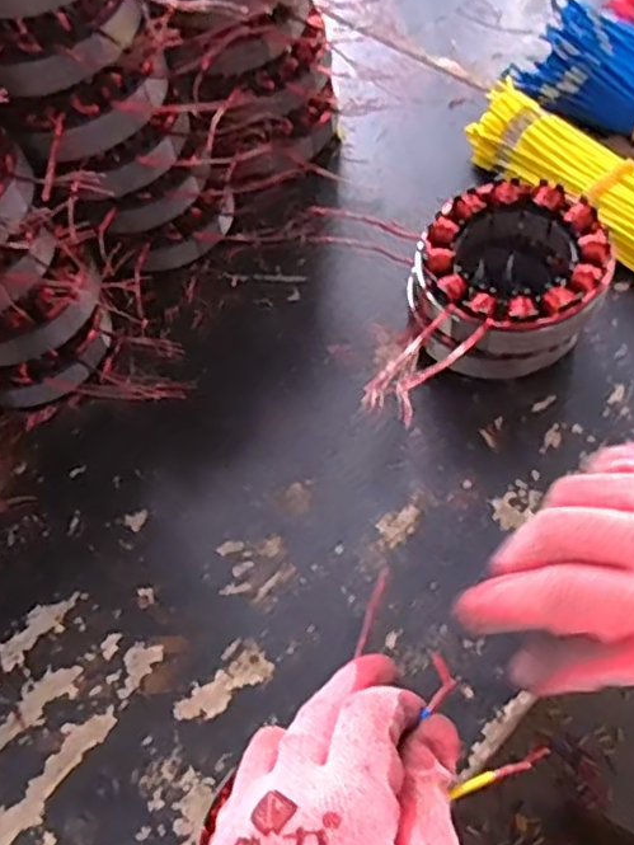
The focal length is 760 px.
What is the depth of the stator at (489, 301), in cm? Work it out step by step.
Edge pixels: (496, 179), (409, 422)
Real size ≈ 12.9 cm
Size in pixels = sqrt((496 - 409)^2 + (422 - 179)^2) = 258 px
Distance = focal length * real size / size in pixels = 760 * 12.9 / 258 = 38.0 cm
